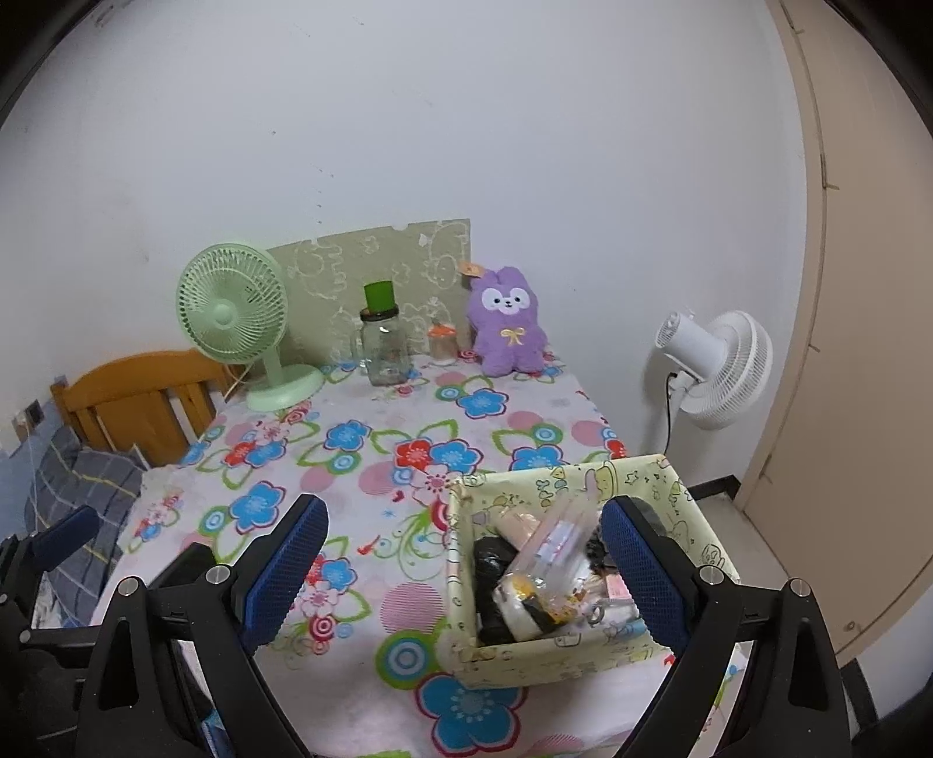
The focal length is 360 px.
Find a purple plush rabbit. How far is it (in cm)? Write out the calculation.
Pixel: (503, 306)
Edges: (475, 328), (536, 316)
Apparent span = sqrt((536 - 475)^2 + (328 - 316)^2) = 62 px
True span: about 11.8 cm
Distance from the camera = focal length * true span / apparent span = 360 * 11.8 / 62 = 68.5 cm
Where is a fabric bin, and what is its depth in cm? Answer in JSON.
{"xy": [539, 662], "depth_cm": 16.3}
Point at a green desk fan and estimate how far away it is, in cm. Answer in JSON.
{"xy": [231, 301], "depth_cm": 46.0}
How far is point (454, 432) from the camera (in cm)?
51.4
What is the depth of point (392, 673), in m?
0.224
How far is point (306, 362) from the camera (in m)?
0.764
